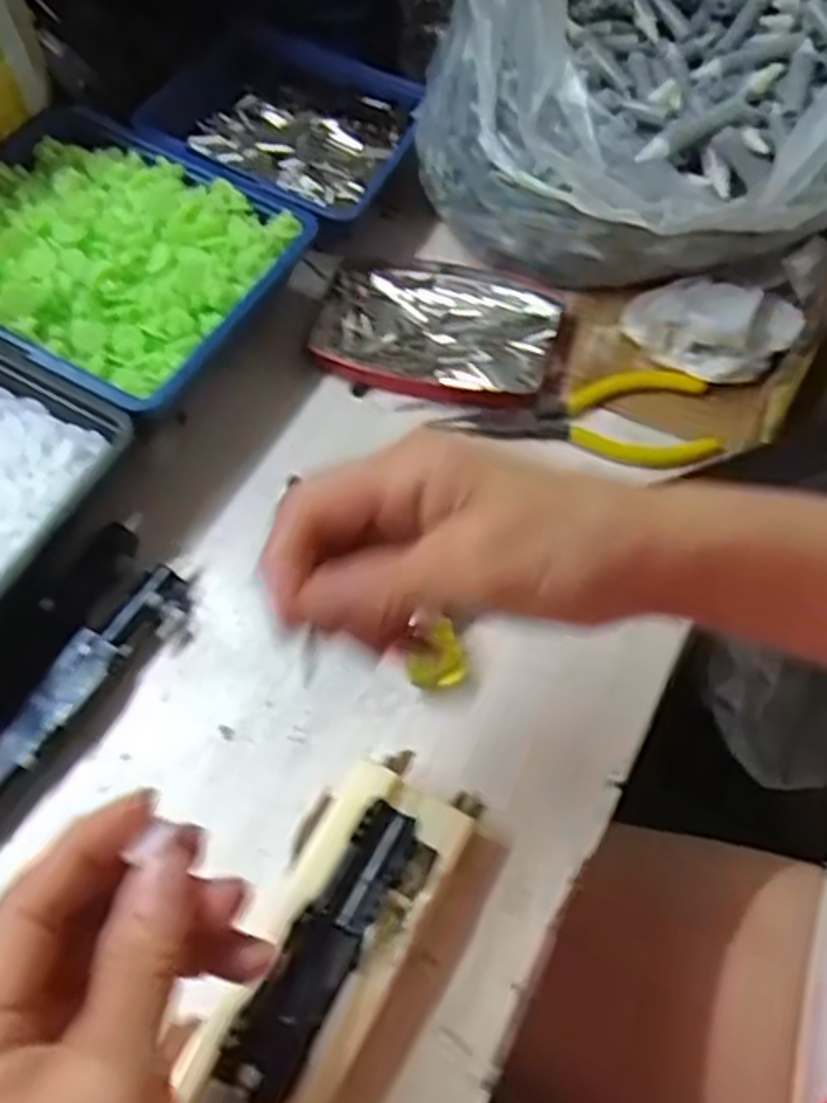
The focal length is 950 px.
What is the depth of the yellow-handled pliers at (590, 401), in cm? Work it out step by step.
Opposite edges: (440, 421), (721, 451)
Real size across the line of sight: about 13.1 cm
Size in pixels = sqrt((721 - 440)^2 + (451 - 421)^2) = 283 px
Distance = focal length * real size / size in pixels = 950 * 13.1 / 283 = 44.0 cm
